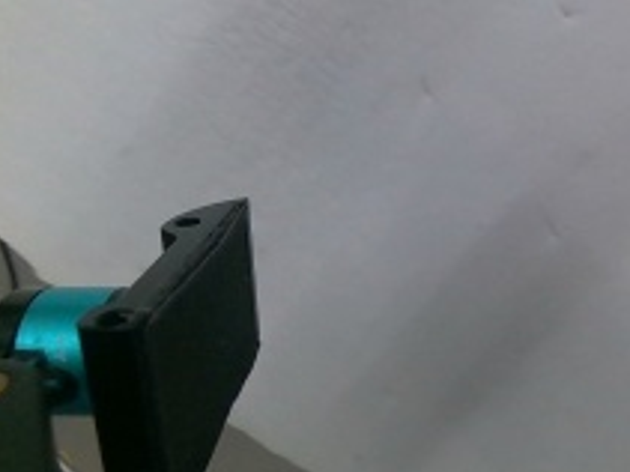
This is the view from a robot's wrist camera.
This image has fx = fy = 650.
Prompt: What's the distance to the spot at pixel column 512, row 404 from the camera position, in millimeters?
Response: 165 millimeters, roughly.

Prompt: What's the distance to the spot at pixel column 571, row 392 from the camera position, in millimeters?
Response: 160 millimeters, roughly.

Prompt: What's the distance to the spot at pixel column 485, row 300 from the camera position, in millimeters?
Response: 160 millimeters, roughly.

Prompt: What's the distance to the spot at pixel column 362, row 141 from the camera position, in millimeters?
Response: 159 millimeters, roughly.

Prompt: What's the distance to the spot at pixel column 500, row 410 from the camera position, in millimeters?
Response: 166 millimeters, roughly.

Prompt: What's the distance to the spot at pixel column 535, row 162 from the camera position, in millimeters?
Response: 149 millimeters, roughly.

